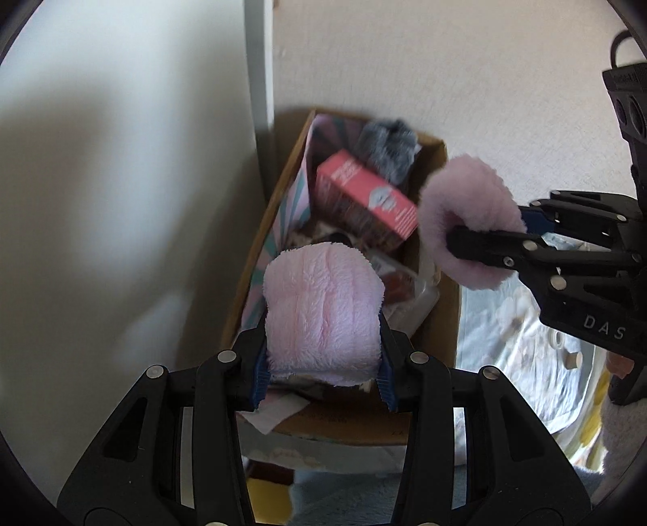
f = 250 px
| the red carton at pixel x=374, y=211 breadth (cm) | 6.5 |
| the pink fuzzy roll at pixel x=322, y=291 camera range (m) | 0.094 |
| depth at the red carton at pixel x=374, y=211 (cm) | 22.7 |
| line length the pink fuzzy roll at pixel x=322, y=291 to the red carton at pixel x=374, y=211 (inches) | 6.0 |
